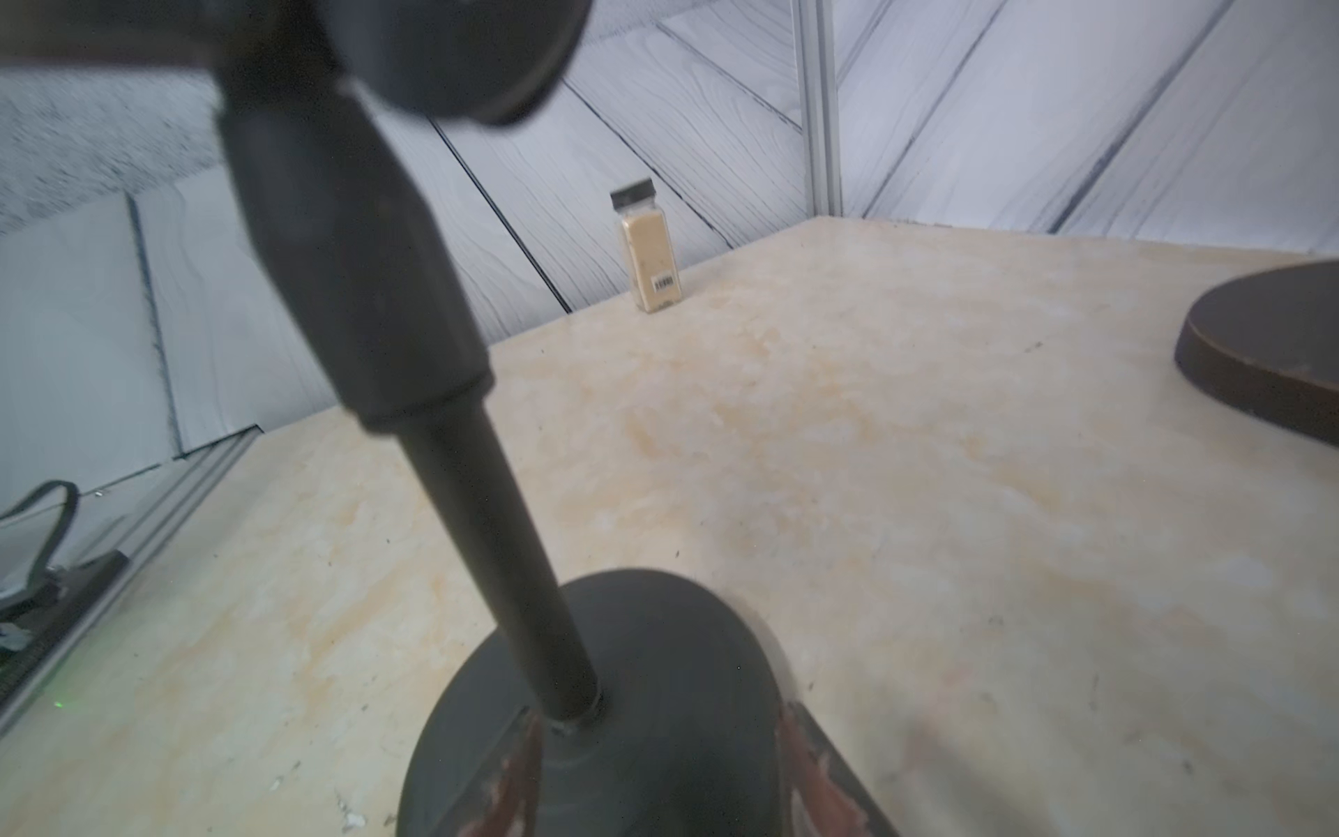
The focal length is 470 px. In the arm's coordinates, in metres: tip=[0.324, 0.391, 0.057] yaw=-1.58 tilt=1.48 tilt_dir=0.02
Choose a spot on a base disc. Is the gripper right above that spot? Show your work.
Base disc: pixel (671, 768)
Spot straight below the gripper: (701, 805)
Offset right in the picture ~ -0.007 m
Offset up in the picture ~ 0.008 m
Picture right, in the arm's axes = (cos(yaw), sin(yaw)) = (cos(-1.58), sin(-1.58)) = (-0.009, -1.000)
Picture up, in the arm's axes = (-sin(yaw), cos(yaw)) = (1.000, -0.009)
Move = offset right * picture right + offset up * picture up = -0.007 * (-0.009, -1.000) + 0.008 * (1.000, -0.009) = (0.008, 0.007) m
New position = tip + move = (0.324, 0.391) + (0.008, 0.007) = (0.332, 0.398) m
Length of the move = sqrt(0.008**2 + 0.007**2) = 0.011 m
Lined up (within 0.02 m)? 0.011 < 0.02, so yes
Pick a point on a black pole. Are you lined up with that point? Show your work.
Black pole: pixel (341, 228)
Spot straight below the gripper: (701, 805)
Offset right in the picture ~ -0.022 m
Offset up in the picture ~ 0.014 m
Picture right, in the arm's axes = (cos(yaw), sin(yaw)) = (cos(-1.58), sin(-1.58)) = (-0.009, -1.000)
Picture up, in the arm's axes = (-sin(yaw), cos(yaw)) = (1.000, -0.009)
Move = offset right * picture right + offset up * picture up = -0.022 * (-0.009, -1.000) + 0.014 * (1.000, -0.009) = (0.014, 0.022) m
New position = tip + move = (0.324, 0.391) + (0.014, 0.022) = (0.338, 0.413) m
Length of the move = sqrt(0.014**2 + 0.022**2) = 0.026 m
Lined up (within 0.02 m)? 0.026 >= 0.02, so no
